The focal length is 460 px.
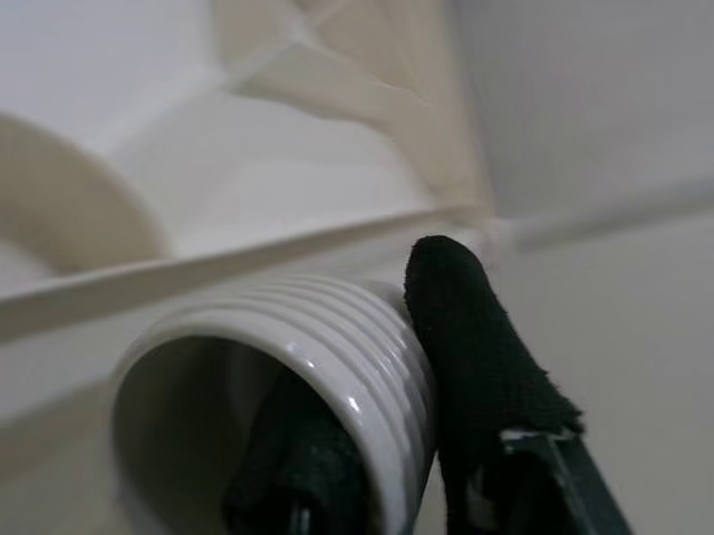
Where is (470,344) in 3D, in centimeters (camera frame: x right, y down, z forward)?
(1.5, 1.1, 6.5)

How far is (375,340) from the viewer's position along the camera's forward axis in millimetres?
63

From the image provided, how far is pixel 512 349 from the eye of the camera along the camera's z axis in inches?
2.46

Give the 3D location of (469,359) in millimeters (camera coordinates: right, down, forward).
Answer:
(14, 13, 63)

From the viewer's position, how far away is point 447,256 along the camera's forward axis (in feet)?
0.269

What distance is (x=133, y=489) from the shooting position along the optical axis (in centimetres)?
6.6

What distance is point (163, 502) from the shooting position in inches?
2.64

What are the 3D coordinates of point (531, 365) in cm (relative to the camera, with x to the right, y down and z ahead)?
(2.2, 1.3, 6.1)

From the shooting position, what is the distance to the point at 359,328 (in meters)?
0.063

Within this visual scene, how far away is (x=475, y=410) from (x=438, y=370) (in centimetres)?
1.1

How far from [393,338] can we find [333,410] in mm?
15

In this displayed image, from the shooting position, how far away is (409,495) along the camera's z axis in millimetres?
58

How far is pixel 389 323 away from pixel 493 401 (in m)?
0.019

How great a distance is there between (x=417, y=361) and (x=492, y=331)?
0.012 metres

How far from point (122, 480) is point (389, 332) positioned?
4.4 cm

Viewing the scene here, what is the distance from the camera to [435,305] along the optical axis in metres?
0.074

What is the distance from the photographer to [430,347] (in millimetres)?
70
